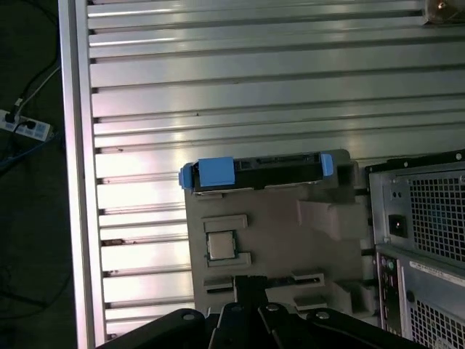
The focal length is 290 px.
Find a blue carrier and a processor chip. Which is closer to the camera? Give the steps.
Blue carrier: at (215, 172), depth ≈ 21.6 cm
Processor chip: at (221, 246), depth ≈ 35.5 cm
Compare the depths: 21.6 < 35.5
Closer: blue carrier
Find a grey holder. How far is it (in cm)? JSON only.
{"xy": [276, 232], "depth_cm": 36.7}
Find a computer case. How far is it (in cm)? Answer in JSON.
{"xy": [421, 239], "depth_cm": 29.9}
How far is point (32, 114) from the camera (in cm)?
120.8
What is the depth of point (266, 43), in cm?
38.6
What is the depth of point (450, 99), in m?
0.390
